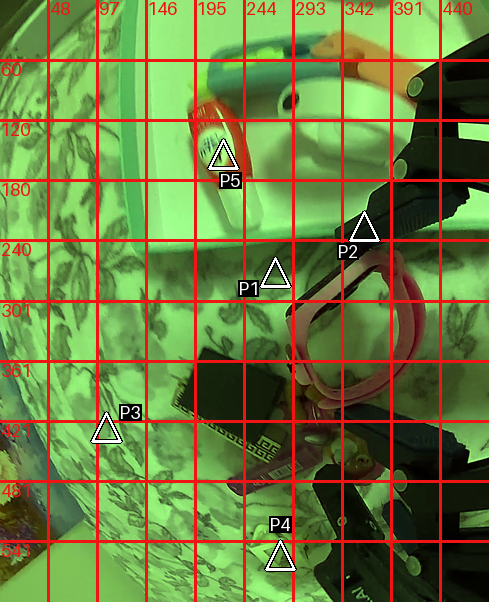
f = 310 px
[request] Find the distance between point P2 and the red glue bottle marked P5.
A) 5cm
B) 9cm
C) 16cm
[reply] B
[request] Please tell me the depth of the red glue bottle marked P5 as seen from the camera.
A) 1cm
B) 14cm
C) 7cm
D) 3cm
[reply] B
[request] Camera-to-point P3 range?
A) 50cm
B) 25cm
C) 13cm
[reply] B
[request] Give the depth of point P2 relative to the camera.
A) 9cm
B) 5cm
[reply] A
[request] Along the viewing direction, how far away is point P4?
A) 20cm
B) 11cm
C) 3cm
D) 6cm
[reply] A
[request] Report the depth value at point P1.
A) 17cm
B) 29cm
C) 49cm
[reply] A
